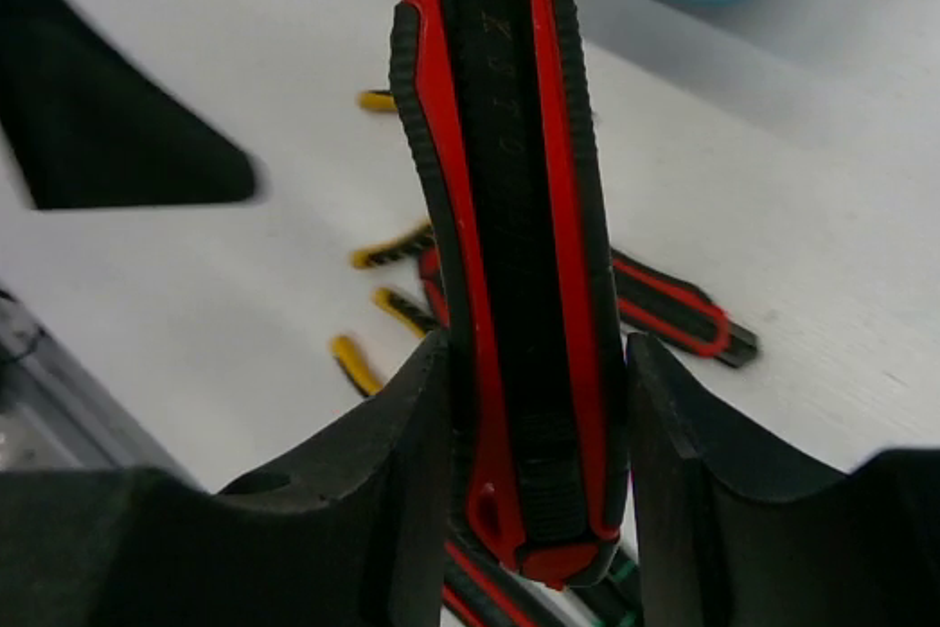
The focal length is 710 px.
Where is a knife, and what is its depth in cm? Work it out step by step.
Position in the image: (505, 203)
Endpoints: (429, 206), (600, 182)
Size in the image = sqrt((600 - 429)^2 + (206 - 182)^2) = 173 px
Actual size: about 3.0 cm
Distance = focal length * actual size / size in the image = 710 * 3.0 / 173 = 12.3 cm
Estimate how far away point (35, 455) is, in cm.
44.4
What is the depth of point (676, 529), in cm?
8.2
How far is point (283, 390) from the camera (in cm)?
41.5
